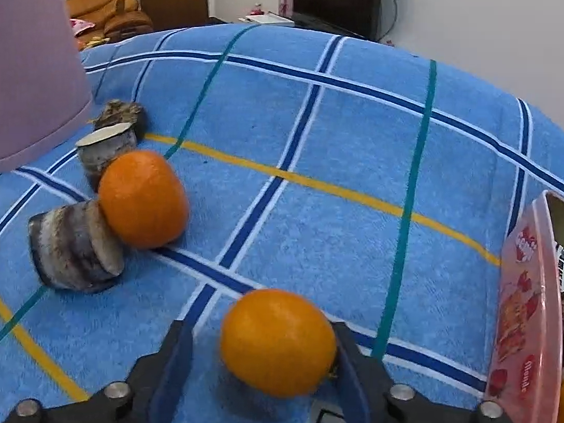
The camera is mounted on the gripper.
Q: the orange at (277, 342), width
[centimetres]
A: approx. 3.8 cm
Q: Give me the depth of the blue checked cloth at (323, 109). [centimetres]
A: approx. 19.6 cm
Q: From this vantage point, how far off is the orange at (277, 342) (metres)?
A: approx. 0.092 m
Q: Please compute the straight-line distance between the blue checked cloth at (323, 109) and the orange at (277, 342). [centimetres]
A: approx. 16.4 cm
